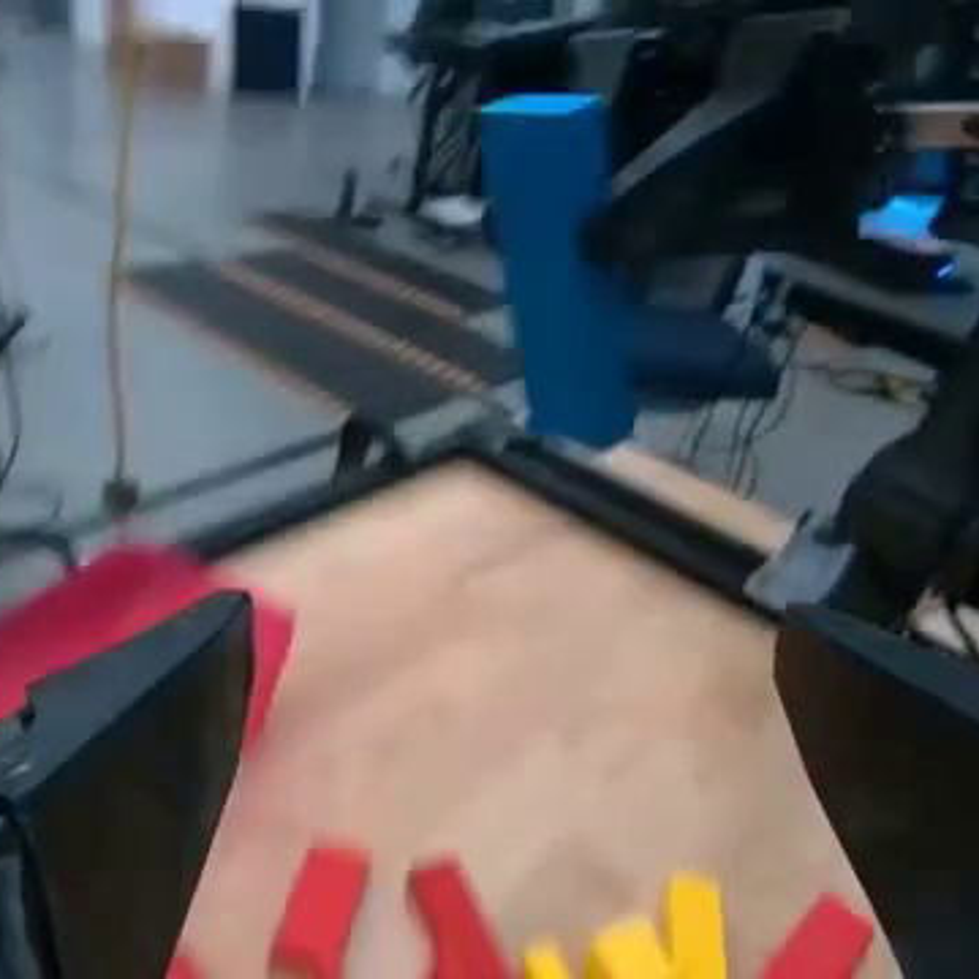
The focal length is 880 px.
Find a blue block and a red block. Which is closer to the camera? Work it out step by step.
Blue block: pixel (542, 131), depth ~ 20.1 cm
Red block: pixel (333, 871), depth ~ 41.5 cm
Compare the depths: 20.1 < 41.5
Closer: blue block
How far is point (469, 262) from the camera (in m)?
4.381
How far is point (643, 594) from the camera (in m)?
0.687
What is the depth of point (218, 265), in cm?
369.1
